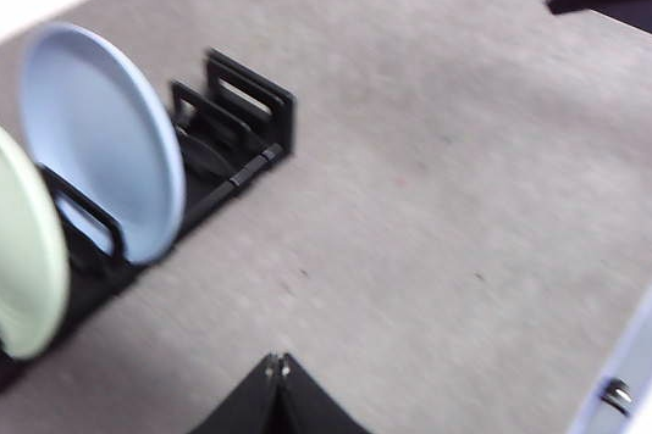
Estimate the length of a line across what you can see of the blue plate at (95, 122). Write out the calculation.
Physical size ≈ 19.0 cm
Edge pixels: (27, 51), (182, 216)
Size in the image = √((182 - 27)² + (216 - 51)²) = 226 px
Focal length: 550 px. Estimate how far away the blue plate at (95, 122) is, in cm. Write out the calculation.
Distance = focal length × physical size / size in the image = 550 × 19.0 / 226 = 46.2 cm
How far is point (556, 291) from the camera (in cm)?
51.2
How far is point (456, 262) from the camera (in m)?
0.53
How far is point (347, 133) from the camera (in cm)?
63.7
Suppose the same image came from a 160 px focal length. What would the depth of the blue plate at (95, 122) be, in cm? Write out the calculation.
Distance = focal length × physical size / size in the image = 160 × 19.0 / 226 = 13.5 cm
